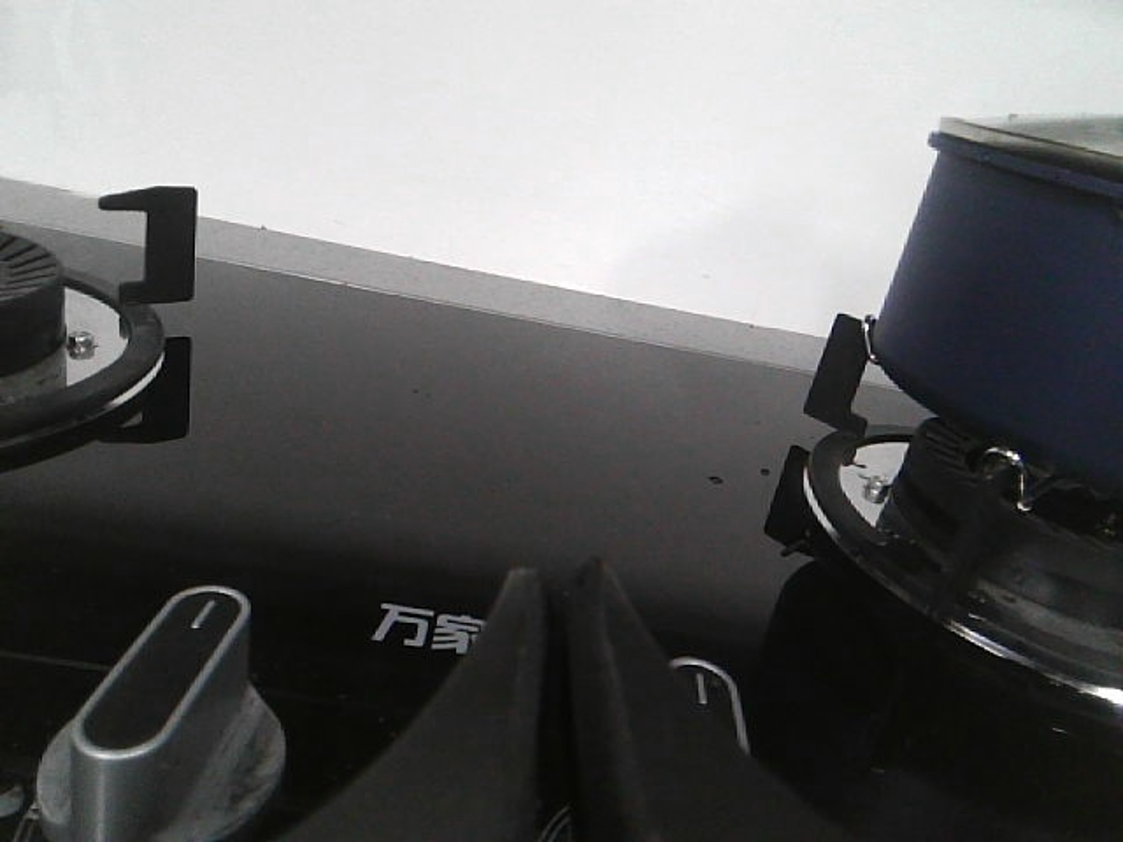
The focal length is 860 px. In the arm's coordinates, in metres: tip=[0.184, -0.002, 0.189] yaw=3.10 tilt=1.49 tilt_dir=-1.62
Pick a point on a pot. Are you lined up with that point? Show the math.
Pot: at (1018, 299)
Going straight down, the gripper lands: below the image
Offset right in the image ≈ 0.136 m
Offset up in the image ≈ 0.153 m
Image right, in the arm's axes = (cos(yaw), sin(yaw)) = (cos(3.10), sin(3.10)) = (-0.999, 0.042)
Image up, in the arm's axes = (-sin(yaw), cos(yaw)) = (-0.042, -0.999)
Move = offset right × image right + offset up × image up = 0.136 × (-0.999, 0.042) + 0.153 × (-0.042, -0.999) = (-0.142, -0.147) m
Target = tip + move = (0.184, -0.002) + (-0.142, -0.147) = (0.042, -0.149) m
Distance to move = √((-0.142)² + (-0.147)²) = 0.204 m
Lined up (within 0.02 m)? 0.204 ≥ 0.02, so no
